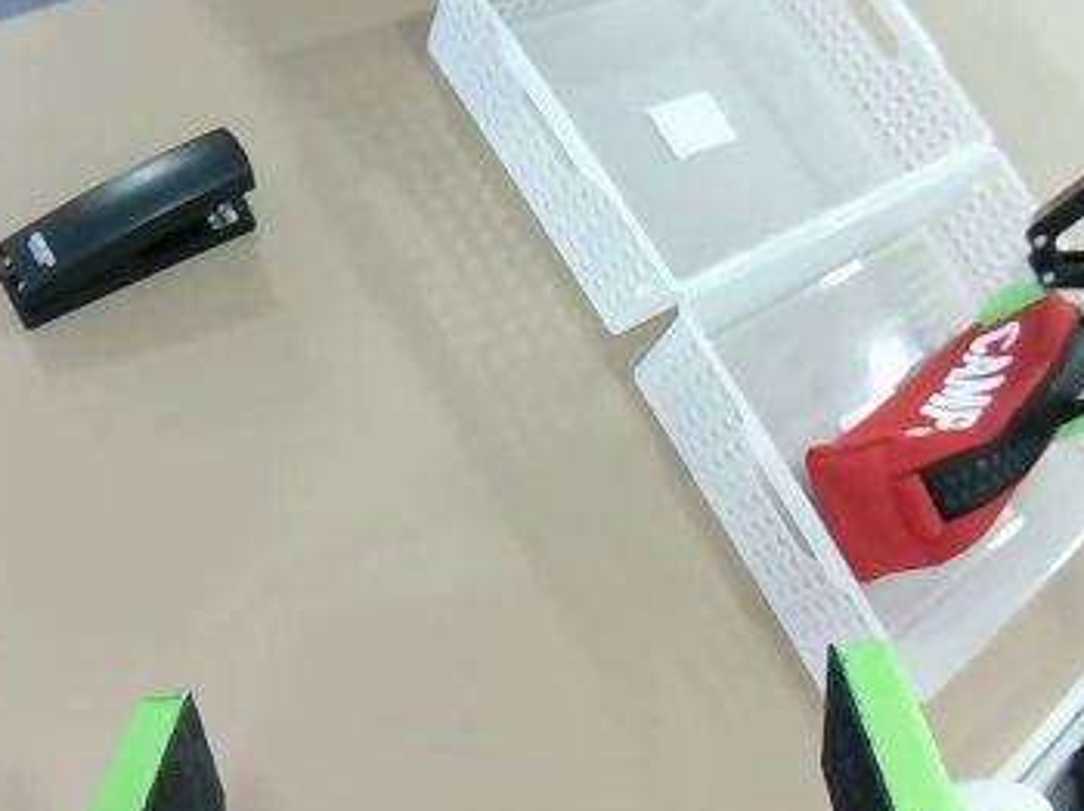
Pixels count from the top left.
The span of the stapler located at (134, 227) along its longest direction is 4.7 inches.
